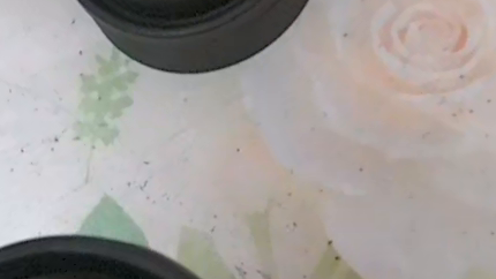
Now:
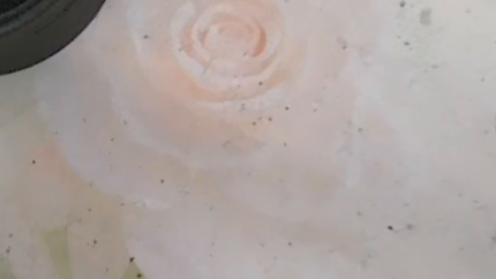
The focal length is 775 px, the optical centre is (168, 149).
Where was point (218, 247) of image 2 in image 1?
[418, 233]
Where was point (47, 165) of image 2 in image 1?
[251, 153]
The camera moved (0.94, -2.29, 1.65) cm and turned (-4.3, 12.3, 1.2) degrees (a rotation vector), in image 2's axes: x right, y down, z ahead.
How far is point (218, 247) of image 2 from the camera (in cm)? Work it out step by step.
Same point in image 1: (418, 233)
Lens distortion: small, but non-square pixels can throw off triangulation
Estimated depth ≈ 23.2 cm
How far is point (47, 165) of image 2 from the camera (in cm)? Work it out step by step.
Same point in image 1: (251, 153)
Lens distortion: small
With the camera's turn undone = (251, 153) rotated by (4.3, -12.3, -1.2) degrees = (83, 95)
Shift in y = 95 − 165 = -70 px
Pixels from centre = 95 − 149 = -54 px
Depth = (focal length × move down − pixels from centre × move ahead) / shift = (775 × (-2.29) − (-54) × 1.65) / (-70) = (-1774.75 − (-89.1)) / (-70) = -1685.65 / (-70) = 24.1 cm
